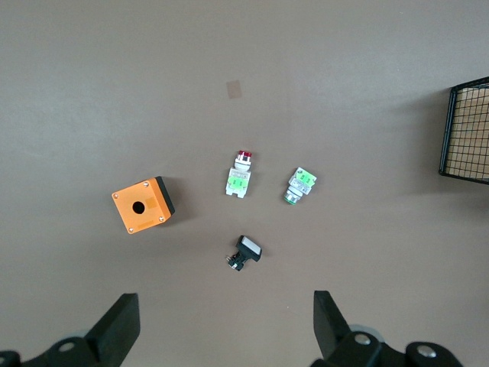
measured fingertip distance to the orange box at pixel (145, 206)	14.7 in
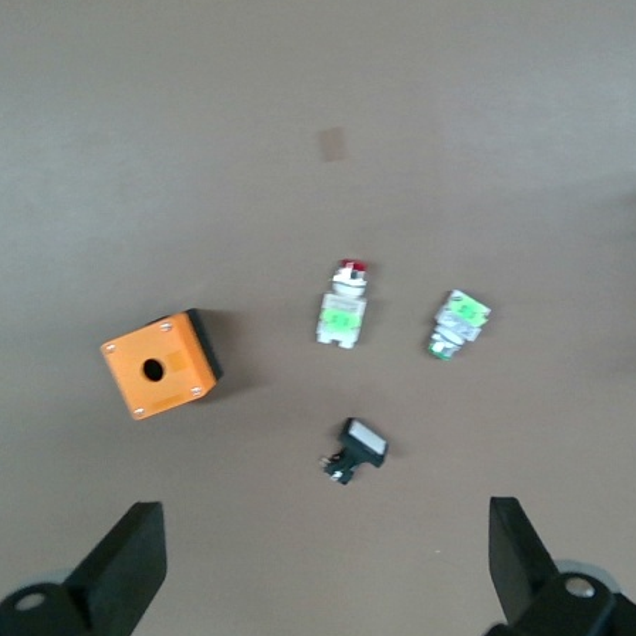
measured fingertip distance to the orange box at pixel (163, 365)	14.8 in
